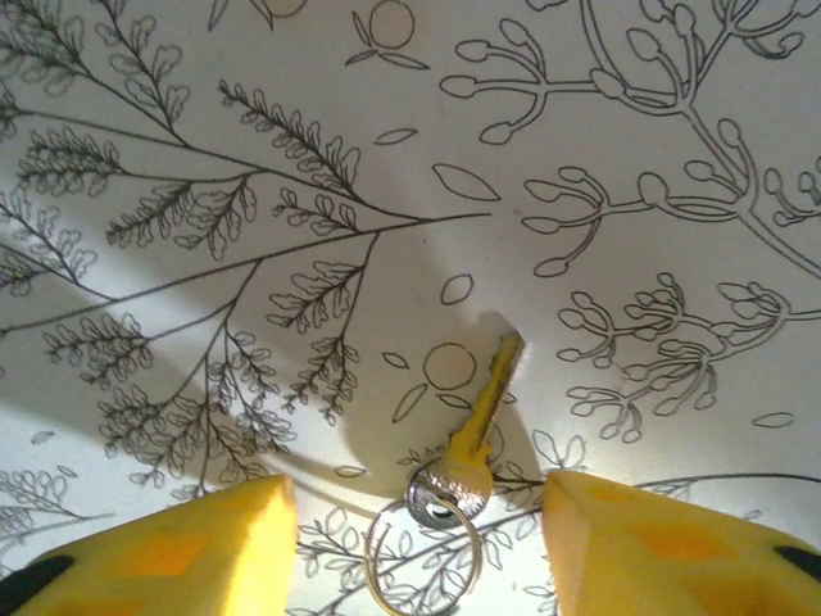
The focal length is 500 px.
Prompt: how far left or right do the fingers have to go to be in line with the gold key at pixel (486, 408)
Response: right 0.012 m

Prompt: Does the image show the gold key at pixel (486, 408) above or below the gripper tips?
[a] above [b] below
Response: [a]

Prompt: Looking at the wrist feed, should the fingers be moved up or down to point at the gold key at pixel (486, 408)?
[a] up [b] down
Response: [a]

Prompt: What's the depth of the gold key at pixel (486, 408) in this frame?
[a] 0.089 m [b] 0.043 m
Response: [a]

